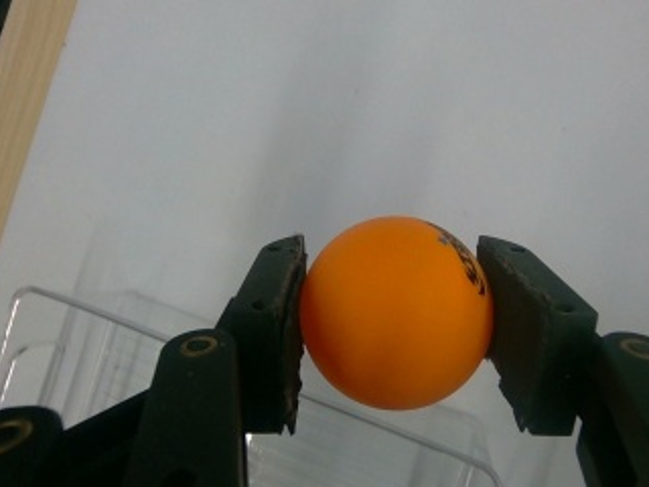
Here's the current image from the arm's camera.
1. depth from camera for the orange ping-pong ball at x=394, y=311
7.0 cm
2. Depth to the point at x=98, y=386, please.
31.8 cm
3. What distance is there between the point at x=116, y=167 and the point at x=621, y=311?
34.7 cm
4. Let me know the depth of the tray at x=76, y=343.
32.9 cm
